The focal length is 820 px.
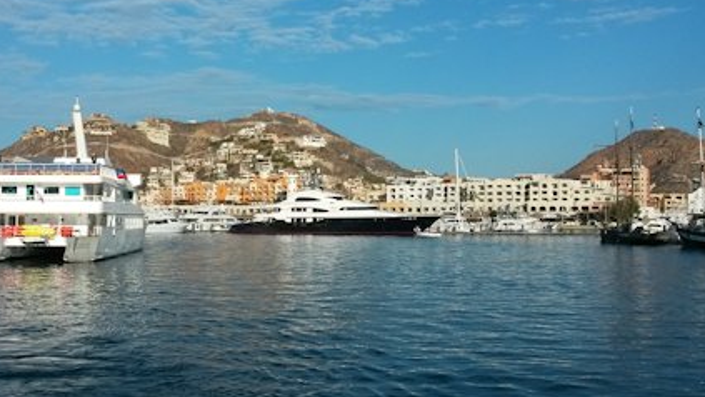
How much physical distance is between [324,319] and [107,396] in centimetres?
1323

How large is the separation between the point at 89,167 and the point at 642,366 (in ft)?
139

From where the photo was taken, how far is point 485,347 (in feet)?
74.0

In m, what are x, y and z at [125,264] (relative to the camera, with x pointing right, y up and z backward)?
(-15.68, -4.57, -55.91)

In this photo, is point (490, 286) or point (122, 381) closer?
point (122, 381)

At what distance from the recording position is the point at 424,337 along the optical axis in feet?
79.1

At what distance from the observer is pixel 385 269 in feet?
183

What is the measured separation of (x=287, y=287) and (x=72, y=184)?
66.9 feet

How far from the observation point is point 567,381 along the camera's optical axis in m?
18.2

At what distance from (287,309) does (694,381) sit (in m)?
15.9

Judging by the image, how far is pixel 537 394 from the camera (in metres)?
16.8

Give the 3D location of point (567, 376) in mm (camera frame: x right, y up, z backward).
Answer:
(4771, -3964, -18795)

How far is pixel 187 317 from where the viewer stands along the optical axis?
90.1 ft

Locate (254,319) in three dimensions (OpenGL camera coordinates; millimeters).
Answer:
(-3330, -4091, -27641)

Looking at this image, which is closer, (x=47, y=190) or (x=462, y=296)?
(x=462, y=296)

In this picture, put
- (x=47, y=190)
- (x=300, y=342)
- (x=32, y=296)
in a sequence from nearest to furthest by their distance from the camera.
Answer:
(x=300, y=342)
(x=32, y=296)
(x=47, y=190)

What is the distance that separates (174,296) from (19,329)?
11191 millimetres

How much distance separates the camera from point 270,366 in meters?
19.1

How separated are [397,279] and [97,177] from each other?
2146 cm

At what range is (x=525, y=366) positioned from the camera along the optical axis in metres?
19.9

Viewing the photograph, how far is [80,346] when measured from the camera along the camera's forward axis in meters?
21.2

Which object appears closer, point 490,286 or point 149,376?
point 149,376

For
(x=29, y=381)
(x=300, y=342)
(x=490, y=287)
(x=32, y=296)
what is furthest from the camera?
(x=490, y=287)
